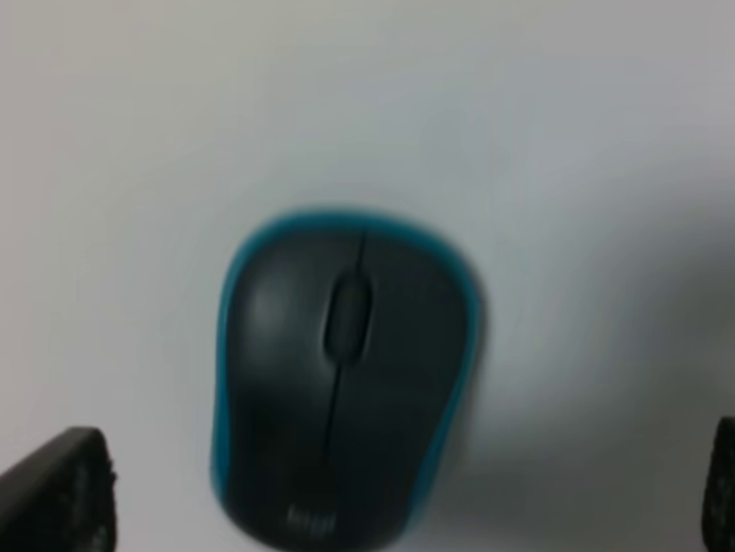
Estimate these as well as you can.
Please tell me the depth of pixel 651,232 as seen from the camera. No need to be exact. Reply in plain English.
Measured from the camera, pixel 651,232 is 7 inches away.
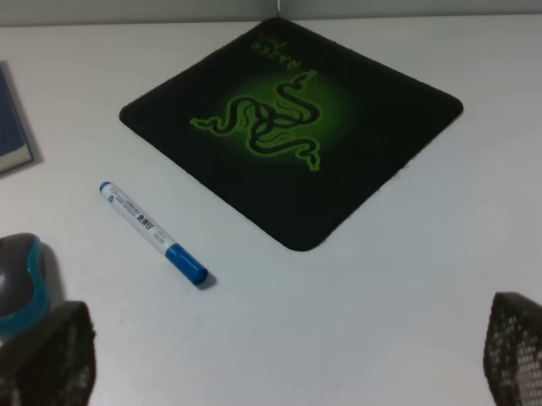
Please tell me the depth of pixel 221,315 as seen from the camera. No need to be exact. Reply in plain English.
Measured from the camera, pixel 221,315 is 16 inches away.
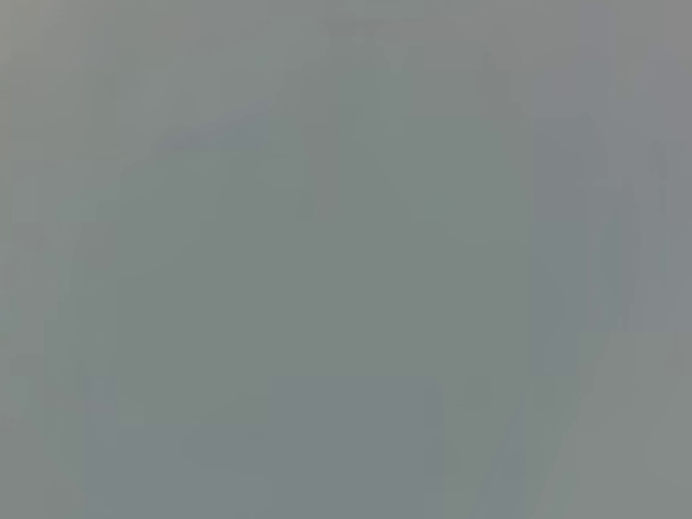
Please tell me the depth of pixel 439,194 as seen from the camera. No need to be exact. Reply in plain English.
Measured from the camera, pixel 439,194 is 12 inches away.
